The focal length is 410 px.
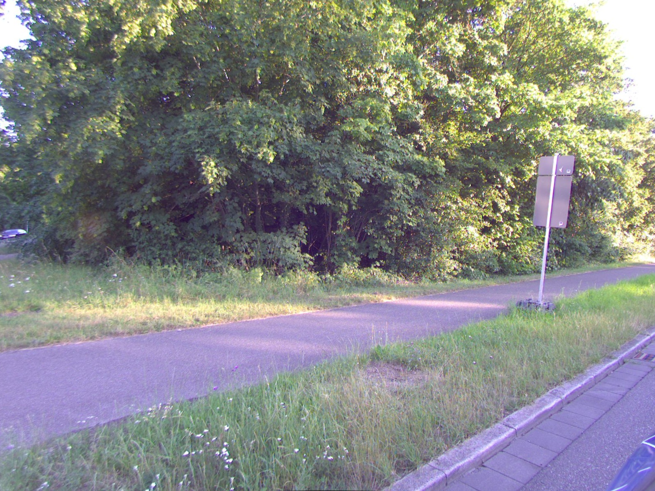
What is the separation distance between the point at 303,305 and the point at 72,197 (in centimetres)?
657

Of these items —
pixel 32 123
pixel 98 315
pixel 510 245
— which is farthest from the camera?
pixel 510 245

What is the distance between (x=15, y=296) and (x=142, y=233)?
10.5 ft

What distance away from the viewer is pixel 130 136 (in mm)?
9368

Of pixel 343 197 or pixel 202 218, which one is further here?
pixel 343 197

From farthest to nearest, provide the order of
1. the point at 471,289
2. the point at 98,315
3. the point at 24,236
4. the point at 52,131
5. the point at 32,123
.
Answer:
the point at 24,236
the point at 471,289
the point at 52,131
the point at 32,123
the point at 98,315

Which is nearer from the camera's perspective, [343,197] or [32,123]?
[32,123]

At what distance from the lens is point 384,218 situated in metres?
12.0

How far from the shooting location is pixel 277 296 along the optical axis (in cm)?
825

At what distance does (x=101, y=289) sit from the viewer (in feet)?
27.3

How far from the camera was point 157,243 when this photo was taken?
33.6 ft

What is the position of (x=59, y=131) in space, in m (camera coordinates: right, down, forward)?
(-5.79, -2.37, 8.80)

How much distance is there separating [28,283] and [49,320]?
365 cm

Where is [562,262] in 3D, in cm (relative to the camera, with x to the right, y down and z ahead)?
(1165, 81, 2007)

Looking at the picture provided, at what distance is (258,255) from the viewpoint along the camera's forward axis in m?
12.4

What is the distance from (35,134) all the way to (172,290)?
13.8 feet

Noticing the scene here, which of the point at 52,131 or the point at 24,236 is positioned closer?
the point at 52,131

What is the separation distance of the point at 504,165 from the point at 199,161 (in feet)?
29.8

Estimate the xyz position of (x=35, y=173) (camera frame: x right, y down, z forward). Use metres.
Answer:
(-9.17, -2.19, 12.80)

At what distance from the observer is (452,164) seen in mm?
13154

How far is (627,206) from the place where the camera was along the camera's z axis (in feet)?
81.6

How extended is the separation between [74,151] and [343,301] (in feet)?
20.2

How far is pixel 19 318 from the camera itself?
5.69 m
